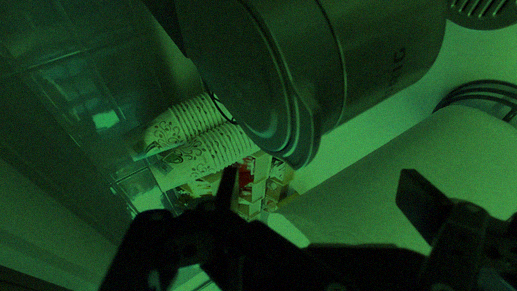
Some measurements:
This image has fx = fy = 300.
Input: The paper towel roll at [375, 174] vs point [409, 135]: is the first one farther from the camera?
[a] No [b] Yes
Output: [a]
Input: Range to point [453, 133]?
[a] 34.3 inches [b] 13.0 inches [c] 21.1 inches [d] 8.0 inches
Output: [b]
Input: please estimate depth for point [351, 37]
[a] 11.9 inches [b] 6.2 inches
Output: [b]
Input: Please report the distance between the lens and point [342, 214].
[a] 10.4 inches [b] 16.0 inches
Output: [a]
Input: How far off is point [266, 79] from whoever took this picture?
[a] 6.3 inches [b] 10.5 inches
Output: [a]
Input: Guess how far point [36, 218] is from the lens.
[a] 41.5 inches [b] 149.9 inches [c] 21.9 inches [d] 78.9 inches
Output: [c]
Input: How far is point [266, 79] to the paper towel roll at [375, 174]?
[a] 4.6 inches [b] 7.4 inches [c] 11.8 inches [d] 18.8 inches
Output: [b]
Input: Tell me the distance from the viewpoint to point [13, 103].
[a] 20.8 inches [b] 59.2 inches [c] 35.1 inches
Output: [a]
